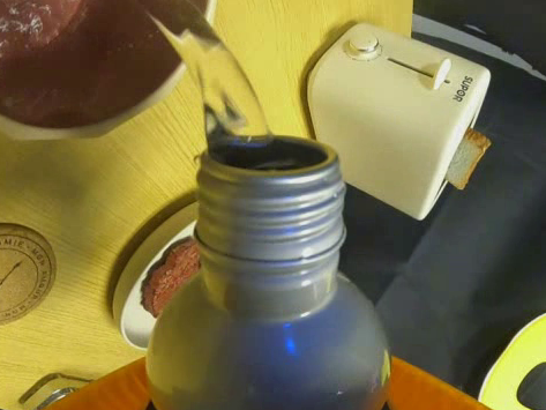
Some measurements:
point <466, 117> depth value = 11.9in
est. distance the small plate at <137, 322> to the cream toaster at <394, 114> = 13.4in
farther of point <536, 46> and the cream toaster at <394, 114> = Point <536, 46>
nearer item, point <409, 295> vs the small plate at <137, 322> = The small plate at <137, 322>
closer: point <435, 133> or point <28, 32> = Point <28, 32>
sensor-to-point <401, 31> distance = 20.0in
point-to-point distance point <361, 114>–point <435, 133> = 3.0in
